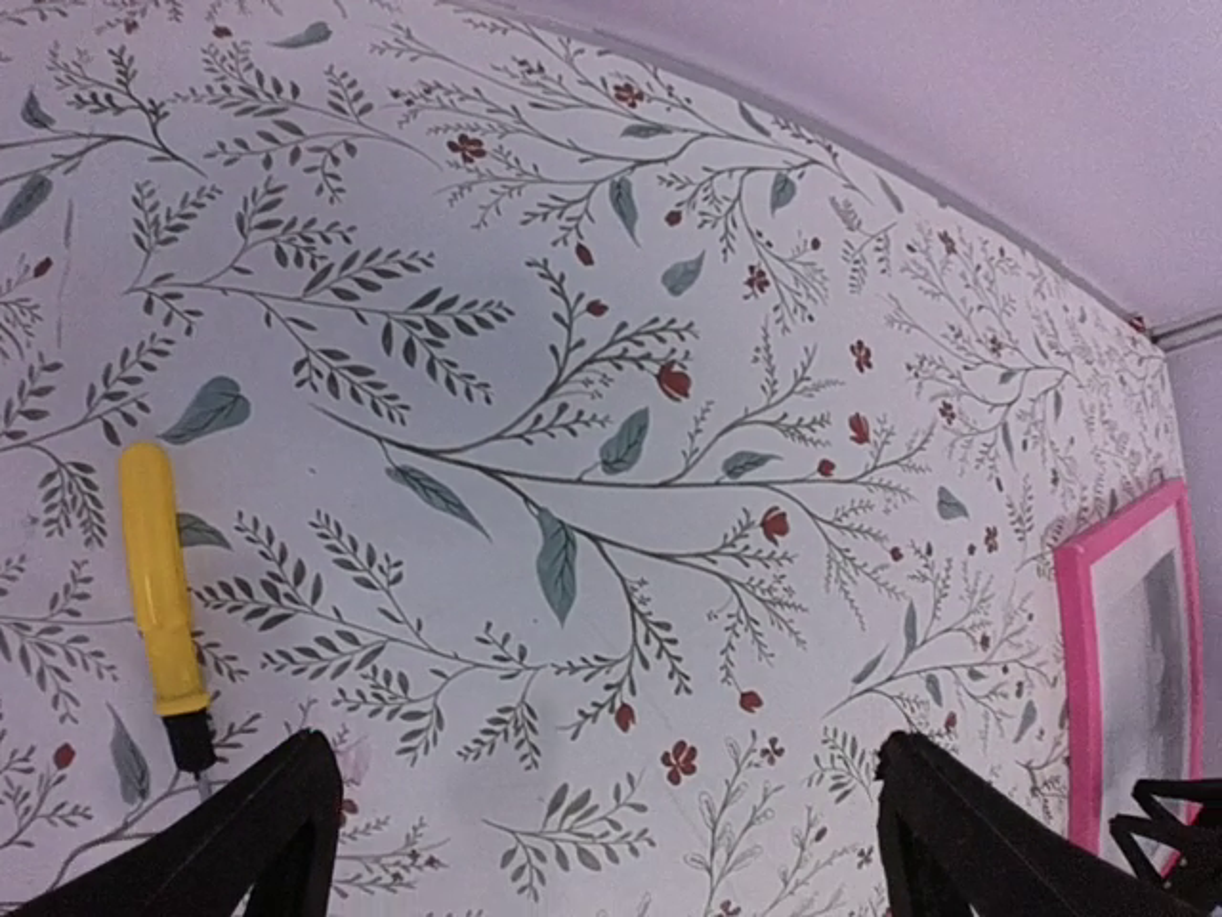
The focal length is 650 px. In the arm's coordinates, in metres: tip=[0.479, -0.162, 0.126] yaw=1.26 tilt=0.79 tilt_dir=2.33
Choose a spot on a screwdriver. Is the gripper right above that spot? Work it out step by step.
Screwdriver: pixel (146, 478)
Going straight down, the gripper lands at: (447, 682)
Error right in the image ~ -0.101 m
Error up in the image ~ 0.058 m
Image right, in the arm's axes = (cos(yaw), sin(yaw)) = (cos(1.26), sin(1.26)) = (0.306, 0.952)
Image up, in the arm's axes = (-sin(yaw), cos(yaw)) = (-0.952, 0.306)
Move = error right * image right + error up * image up = -0.101 * (0.306, 0.952) + 0.058 * (-0.952, 0.306) = (-0.086, -0.078) m
Goal = tip + move = (0.479, -0.162) + (-0.086, -0.078) = (0.393, -0.240) m
Distance to move = sqrt((-0.086)**2 + (-0.078)**2) = 0.116 m
Lined up (within 0.02 m)? 0.116 >= 0.02, so no
